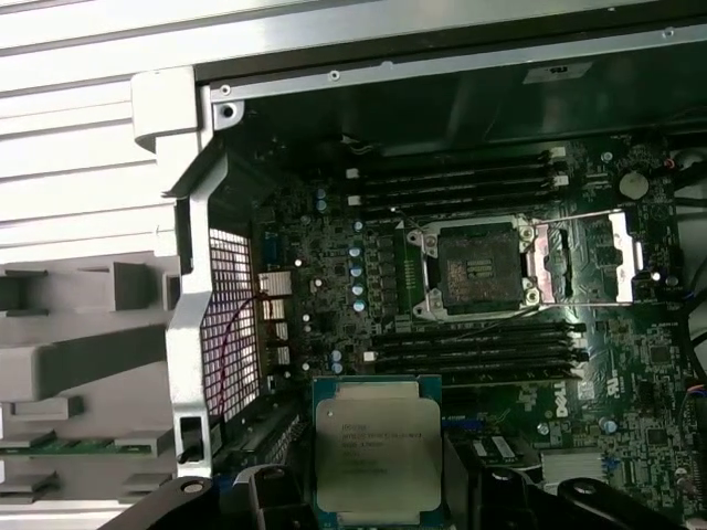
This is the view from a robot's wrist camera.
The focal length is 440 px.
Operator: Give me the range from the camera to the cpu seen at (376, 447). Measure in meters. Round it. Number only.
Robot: 0.15
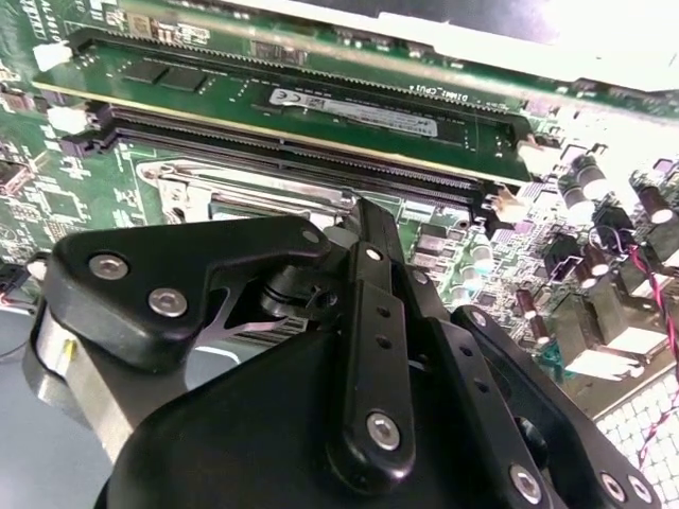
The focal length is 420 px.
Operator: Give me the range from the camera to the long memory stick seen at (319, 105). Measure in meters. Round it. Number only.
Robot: 0.12
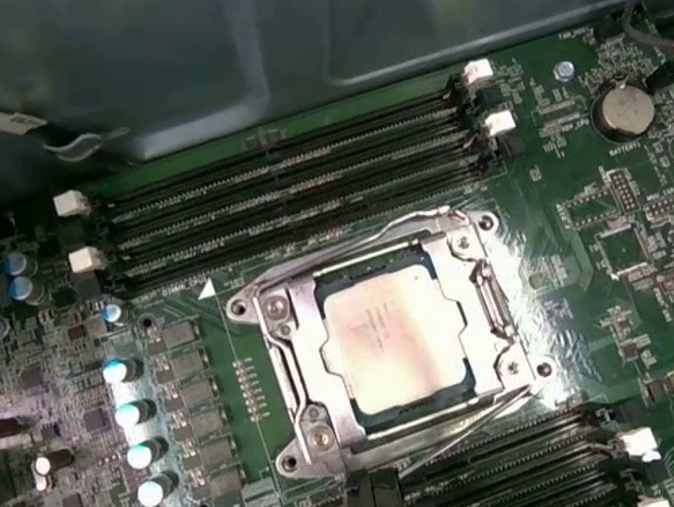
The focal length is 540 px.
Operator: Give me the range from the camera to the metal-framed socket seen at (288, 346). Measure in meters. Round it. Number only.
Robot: 0.18
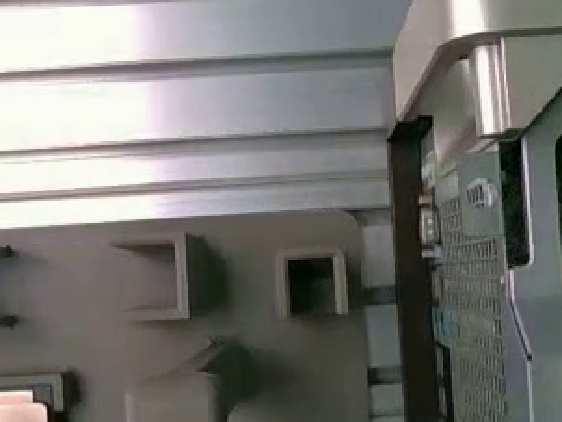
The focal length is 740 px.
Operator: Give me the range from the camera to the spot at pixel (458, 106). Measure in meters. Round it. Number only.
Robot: 0.30
